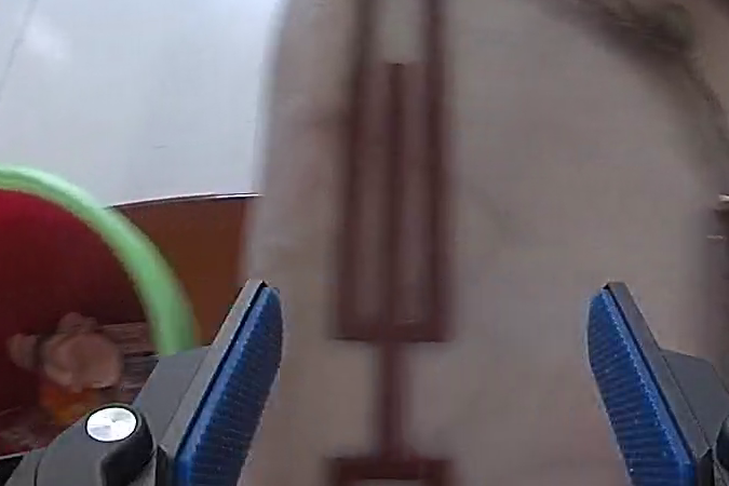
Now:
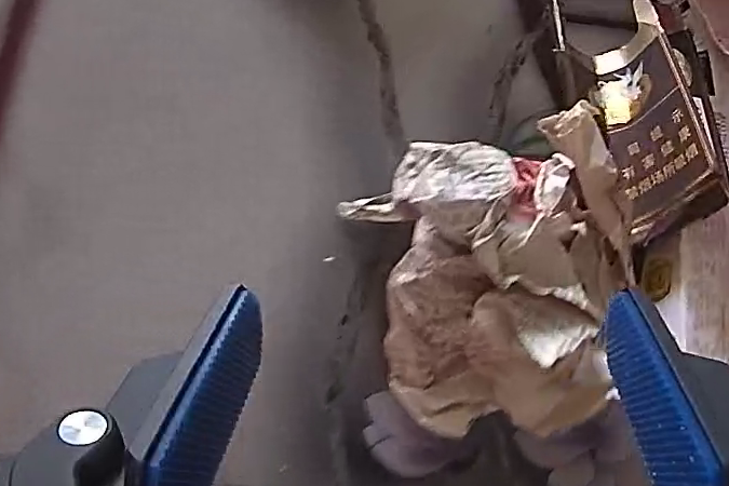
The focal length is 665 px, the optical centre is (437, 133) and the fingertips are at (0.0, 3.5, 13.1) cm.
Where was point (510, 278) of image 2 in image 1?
out of view
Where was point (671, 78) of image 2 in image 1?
out of view
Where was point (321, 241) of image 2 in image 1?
[704, 227]
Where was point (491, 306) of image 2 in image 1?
out of view
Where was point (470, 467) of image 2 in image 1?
out of view
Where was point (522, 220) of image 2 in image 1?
out of view
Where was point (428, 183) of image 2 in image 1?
out of view
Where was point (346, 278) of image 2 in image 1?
[723, 249]
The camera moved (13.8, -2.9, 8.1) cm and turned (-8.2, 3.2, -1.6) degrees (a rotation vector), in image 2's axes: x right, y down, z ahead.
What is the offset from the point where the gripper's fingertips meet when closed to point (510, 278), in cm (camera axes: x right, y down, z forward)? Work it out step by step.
Match in image 1: out of view, so can't triangulate
Estimated depth ≈ 15.1 cm
Right of the camera = (x - centre x) × depth / focal length = (510 - 437) × 15.1 / 665 = 1.7 cm
Down from the camera = (y - centre y) × depth / focal length = (278 - 133) × 15.1 / 665 = 3.3 cm
From the fingertips = (right, down, depth) - fingertips = (1.7, 3.3, 15.1) - (0.0, 3.5, 13.1) = (1.7, -0.2, 2.0) cm
Is that point where the fingertips would close? no
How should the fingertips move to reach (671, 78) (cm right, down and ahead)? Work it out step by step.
Match in image 1: out of view, so can't triangulate
Estimated depth ≈ 21.3 cm
Right of the camera ≈ 7.9 cm
Down from the camera ≈ -1.8 cm
From the fingertips = (right, down, depth) - fingertips = (7.9, -1.8, 21.3) - (0.0, 3.5, 13.1) = (7.9, -5.3, 8.2) cm
Is that point where the fingertips would close? no
